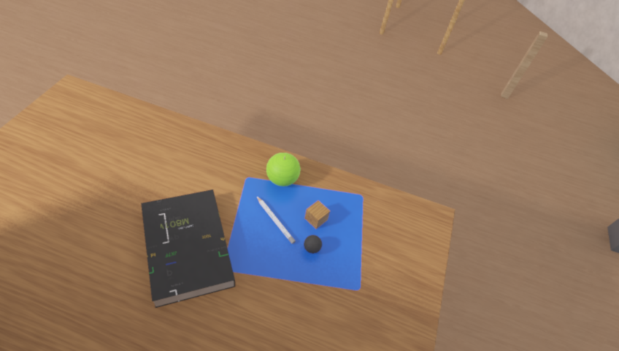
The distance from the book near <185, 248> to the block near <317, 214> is two hundred eighty-four millimetres.
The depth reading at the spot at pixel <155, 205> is eight hundred seventy-six millimetres.
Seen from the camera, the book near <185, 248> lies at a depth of eight hundred twenty-four millimetres.
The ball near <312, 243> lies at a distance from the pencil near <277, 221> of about one hundred six millimetres.
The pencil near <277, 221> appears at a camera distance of nine hundred fifteen millimetres.
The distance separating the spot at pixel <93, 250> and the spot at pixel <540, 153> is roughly two thousand forty-three millimetres.
